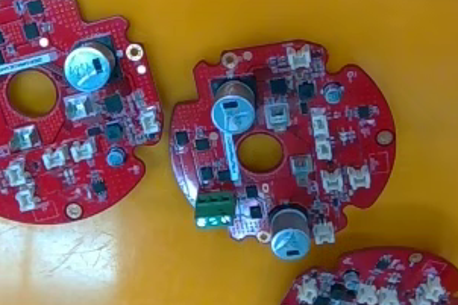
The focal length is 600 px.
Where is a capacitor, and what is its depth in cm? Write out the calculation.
Location: (91, 66)
Opposite edges: (73, 49), (106, 82)
Span in pixels = sqrt((106 - 73)**2 + (82 - 49)**2) = 47 px
Actual span ~ 1.6 cm
Depth = focal length * actual span / span in pixels = 600 * 1.6 / 47 = 20.4 cm
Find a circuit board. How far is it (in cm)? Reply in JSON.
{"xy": [103, 93], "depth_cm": 22.8}
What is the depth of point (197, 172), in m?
0.25
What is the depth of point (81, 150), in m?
0.23
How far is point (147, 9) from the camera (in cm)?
22.4
